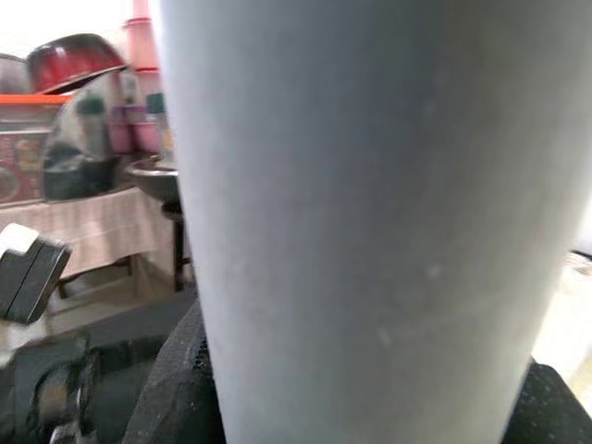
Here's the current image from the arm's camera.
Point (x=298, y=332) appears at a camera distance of six centimetres.
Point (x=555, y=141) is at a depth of five centimetres.
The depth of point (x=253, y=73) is five centimetres.
